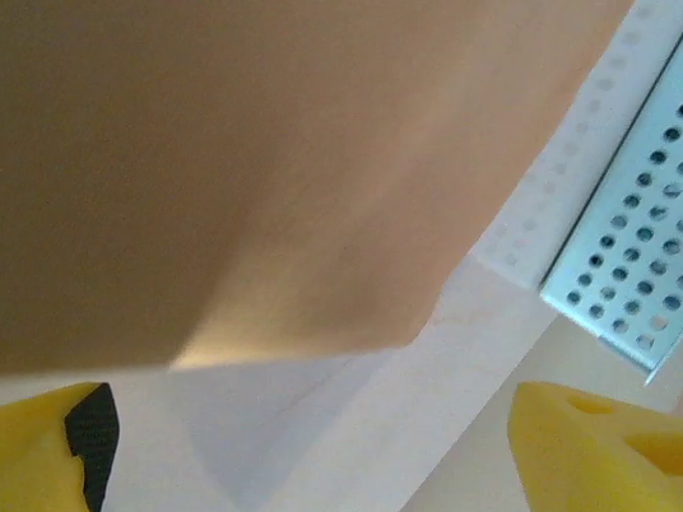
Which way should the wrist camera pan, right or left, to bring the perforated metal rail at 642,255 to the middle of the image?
Right

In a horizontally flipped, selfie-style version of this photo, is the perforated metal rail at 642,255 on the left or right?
Left

